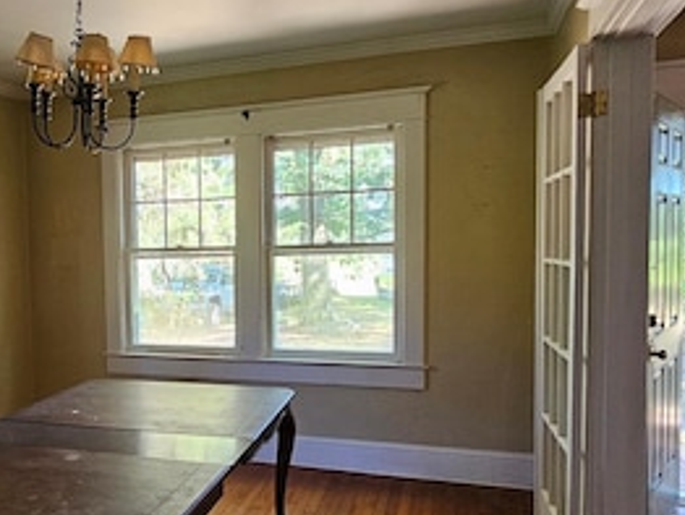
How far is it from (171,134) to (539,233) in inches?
82.1

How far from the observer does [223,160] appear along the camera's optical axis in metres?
4.25

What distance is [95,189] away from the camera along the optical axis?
14.2 ft

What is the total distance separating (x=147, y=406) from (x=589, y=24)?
2.11 m

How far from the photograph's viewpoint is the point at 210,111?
13.6ft

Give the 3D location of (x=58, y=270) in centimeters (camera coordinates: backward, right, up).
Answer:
(-439, -188, -9)

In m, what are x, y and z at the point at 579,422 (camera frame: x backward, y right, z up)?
(-2.78, 0.78, -0.59)

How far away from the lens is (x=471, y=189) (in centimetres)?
401

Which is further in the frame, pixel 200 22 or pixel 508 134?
pixel 508 134

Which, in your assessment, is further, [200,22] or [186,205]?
[186,205]

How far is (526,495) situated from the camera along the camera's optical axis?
3971 millimetres

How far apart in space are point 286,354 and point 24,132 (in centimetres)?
223

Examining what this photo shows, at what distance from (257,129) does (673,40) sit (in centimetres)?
197

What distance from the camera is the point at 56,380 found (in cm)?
444

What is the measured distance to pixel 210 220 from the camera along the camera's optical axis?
4.27 meters

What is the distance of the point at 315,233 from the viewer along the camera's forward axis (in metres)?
4.17

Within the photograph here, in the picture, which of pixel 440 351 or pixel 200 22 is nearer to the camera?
pixel 200 22

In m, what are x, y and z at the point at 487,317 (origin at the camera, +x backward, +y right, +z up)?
(-4.03, 0.69, -0.32)

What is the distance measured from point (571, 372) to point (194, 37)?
7.62 ft

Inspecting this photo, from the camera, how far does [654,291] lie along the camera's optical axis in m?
3.17

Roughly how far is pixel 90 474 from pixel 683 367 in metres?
3.05
